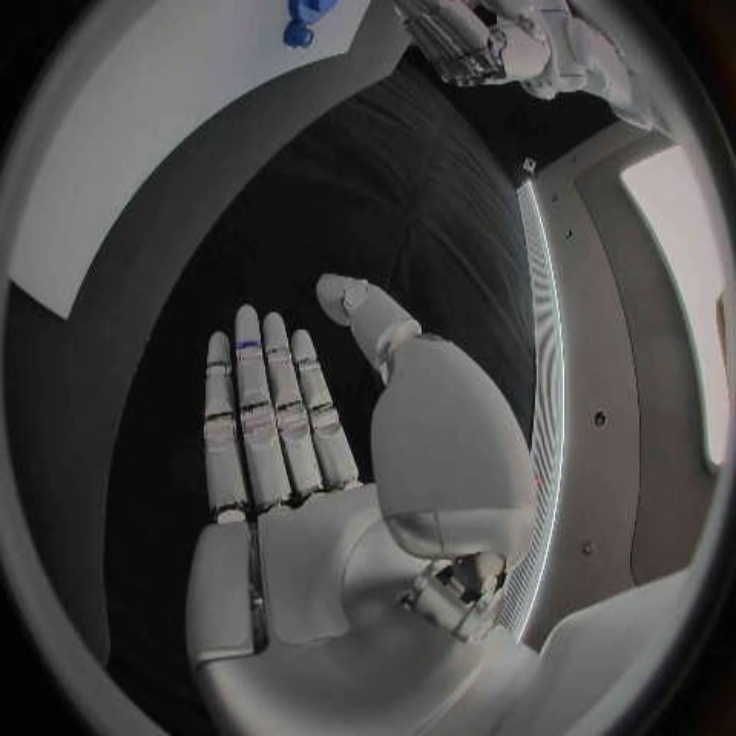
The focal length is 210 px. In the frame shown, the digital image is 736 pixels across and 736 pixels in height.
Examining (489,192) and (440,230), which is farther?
(489,192)

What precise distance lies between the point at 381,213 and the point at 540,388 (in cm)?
159.5

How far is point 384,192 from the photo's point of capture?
2.600ft

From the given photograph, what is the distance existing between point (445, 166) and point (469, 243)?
527mm

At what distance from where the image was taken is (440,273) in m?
0.901

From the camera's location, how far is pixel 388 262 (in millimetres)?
752

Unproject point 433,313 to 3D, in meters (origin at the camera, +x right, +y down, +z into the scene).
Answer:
(0.303, -0.180, 0.838)

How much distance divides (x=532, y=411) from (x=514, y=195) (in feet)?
7.732

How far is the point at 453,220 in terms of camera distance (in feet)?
3.406

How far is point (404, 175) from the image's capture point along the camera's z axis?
0.883m

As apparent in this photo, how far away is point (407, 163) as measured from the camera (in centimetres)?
91.7

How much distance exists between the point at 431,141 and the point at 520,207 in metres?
1.887

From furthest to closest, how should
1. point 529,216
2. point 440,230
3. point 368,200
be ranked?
1. point 529,216
2. point 440,230
3. point 368,200

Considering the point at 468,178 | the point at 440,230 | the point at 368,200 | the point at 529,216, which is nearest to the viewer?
the point at 368,200

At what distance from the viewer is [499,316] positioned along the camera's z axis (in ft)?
3.706

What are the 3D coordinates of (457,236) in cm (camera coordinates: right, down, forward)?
(55.3, -59.9, 103.1)

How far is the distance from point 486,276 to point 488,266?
9.5cm

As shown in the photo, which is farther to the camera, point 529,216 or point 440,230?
point 529,216

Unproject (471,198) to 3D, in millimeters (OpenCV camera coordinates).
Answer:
(821, -1008, 1229)

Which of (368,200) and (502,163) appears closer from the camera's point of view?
(368,200)

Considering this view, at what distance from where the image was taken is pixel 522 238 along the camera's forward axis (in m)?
1.728

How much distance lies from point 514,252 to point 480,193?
539 millimetres

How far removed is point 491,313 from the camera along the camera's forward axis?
108.7 centimetres
